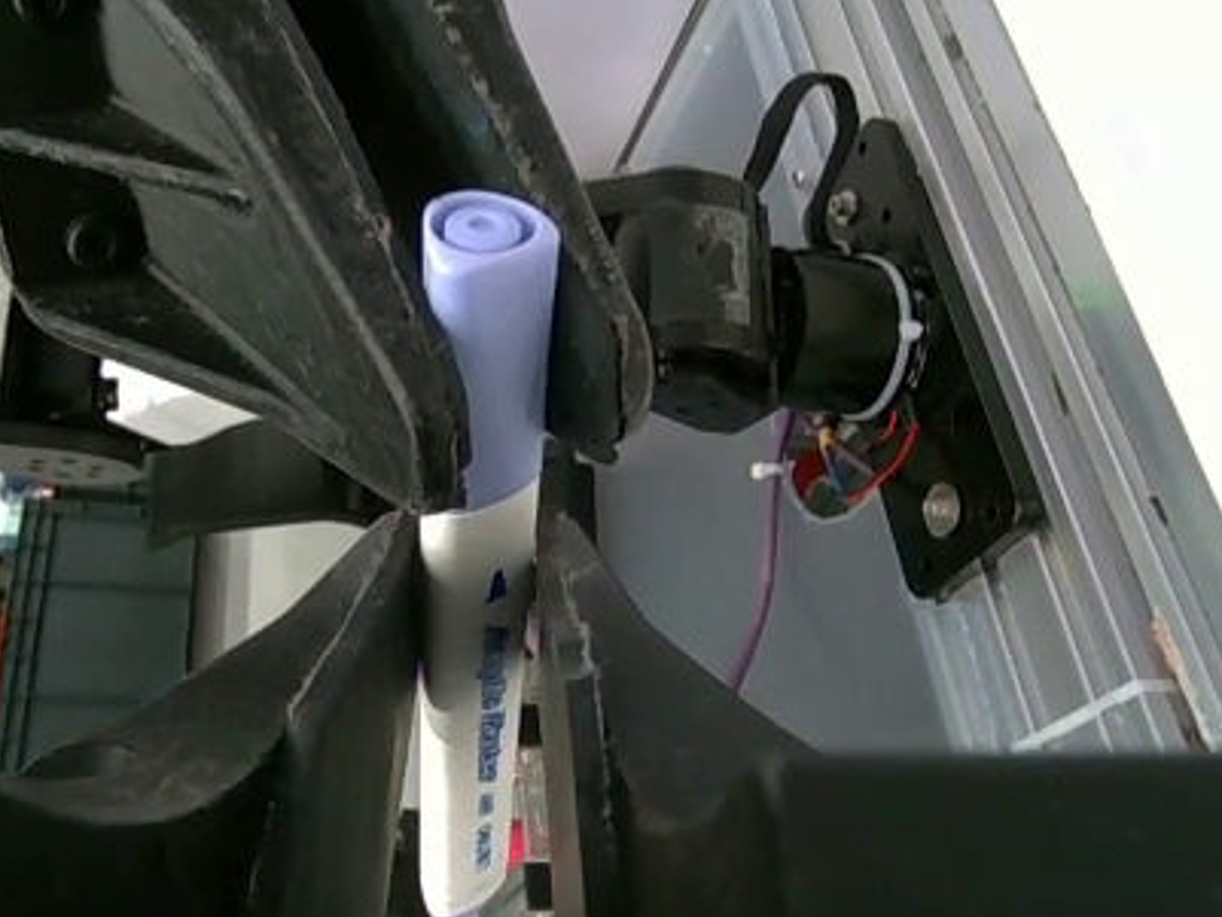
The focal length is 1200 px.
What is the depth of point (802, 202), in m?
0.56
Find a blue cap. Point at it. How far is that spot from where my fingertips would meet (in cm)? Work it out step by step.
Where the fingertips would meet: at (480, 537), depth ≈ 14.9 cm
Blue cap: at (486, 242), depth ≈ 10.9 cm
Ahead = object depth − fingertip depth = 10.9 − 14.9 = -4.0 cm
Right of the fingertips ≈ 0.2 cm
Down from the fingertips ≈ -3.1 cm
Total distance = √(ahead² + right² + down²) = √((-4.0)² + 0.2² + (-3.1)²) = 5.1 cm
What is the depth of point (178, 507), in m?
2.08
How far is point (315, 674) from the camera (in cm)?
9.3
